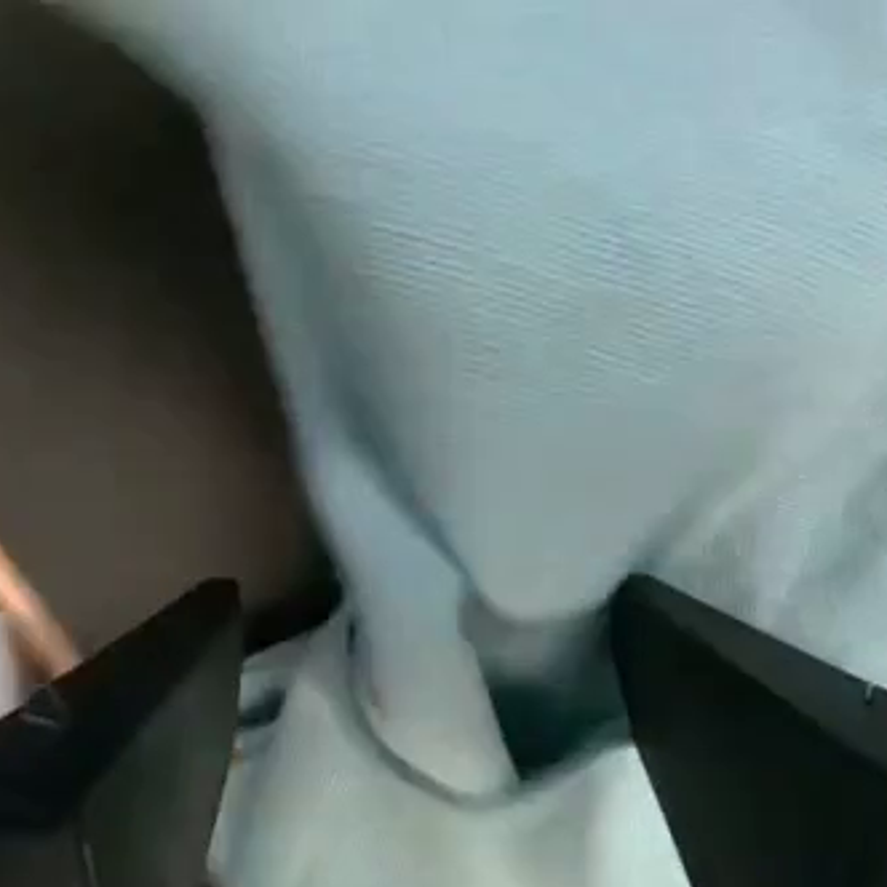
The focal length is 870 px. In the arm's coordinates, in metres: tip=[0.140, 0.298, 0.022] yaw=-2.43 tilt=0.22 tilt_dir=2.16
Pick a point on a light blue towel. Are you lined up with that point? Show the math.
Light blue towel: at (452, 642)
Going straight down, the gripper lands at: (454, 627)
Gap right in the picture ≈ 0.000 m
Gap up in the picture ≈ 0.000 m
Picture right, in the arm's axes = (cos(yaw), sin(yaw)) = (cos(-2.43), sin(-2.43)) = (-0.757, -0.653)
Picture up, in the arm's axes = (-sin(yaw), cos(yaw)) = (0.653, -0.757)
Move = gap right × picture right + gap up × picture up = 0.000 × (-0.757, -0.653) + 0.000 × (0.653, -0.757) = (0.000, 0.000) m
New position = tip + move = (0.140, 0.298) + (0.000, 0.000) = (0.140, 0.298) m
Length of the move = √(0.000² + 0.000²) = 0.000 m
Lined up (within 0.02 m)? 0.000 < 0.02, so yes
